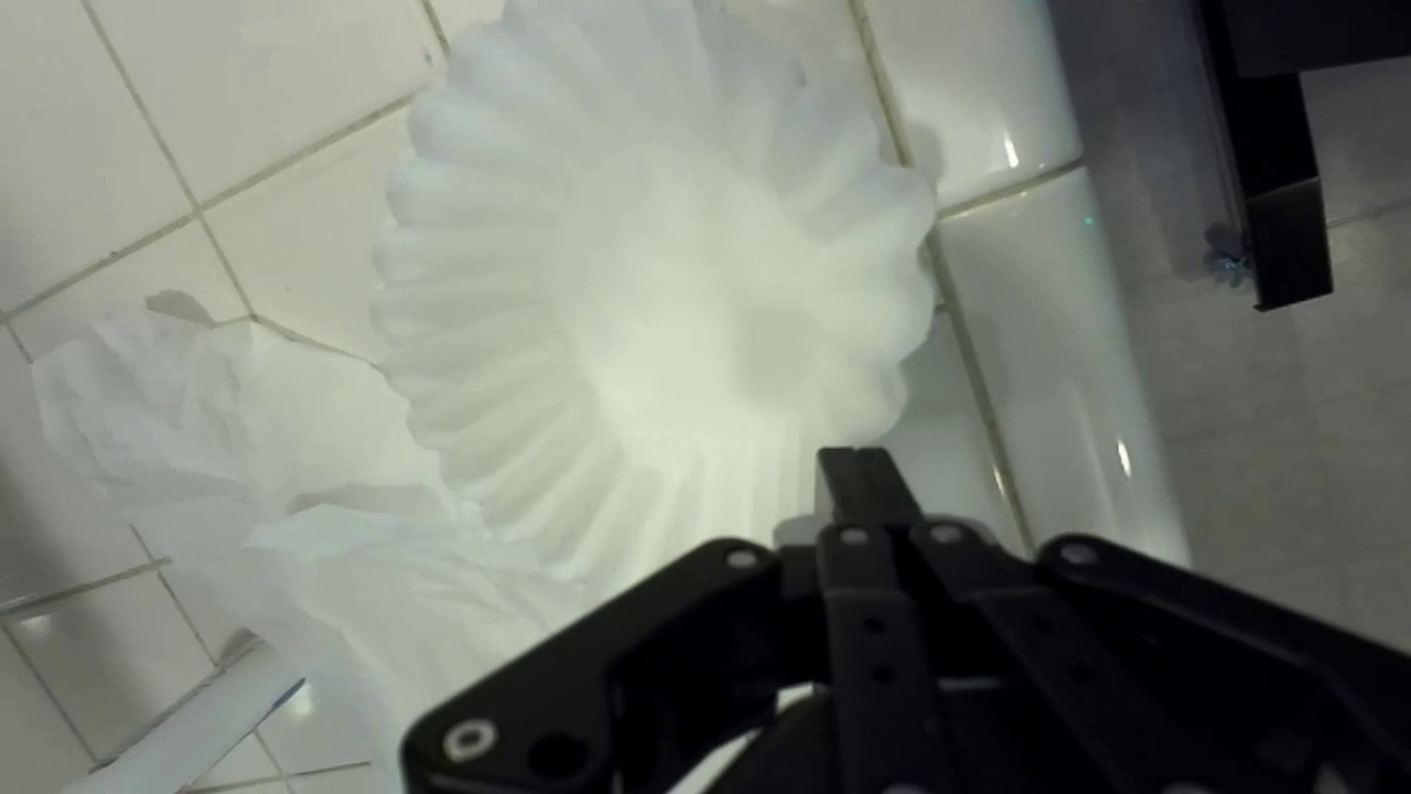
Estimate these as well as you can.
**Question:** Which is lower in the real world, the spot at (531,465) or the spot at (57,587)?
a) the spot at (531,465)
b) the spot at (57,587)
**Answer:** b)

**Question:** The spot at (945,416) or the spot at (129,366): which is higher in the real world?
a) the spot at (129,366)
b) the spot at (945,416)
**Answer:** a)

